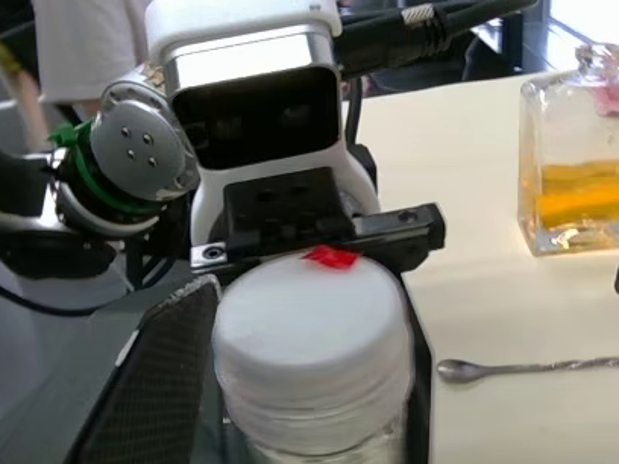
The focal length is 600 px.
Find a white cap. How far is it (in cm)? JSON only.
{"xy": [313, 348], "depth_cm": 10.3}
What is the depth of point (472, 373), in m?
0.343
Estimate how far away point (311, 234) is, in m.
0.166
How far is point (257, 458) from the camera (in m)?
0.121
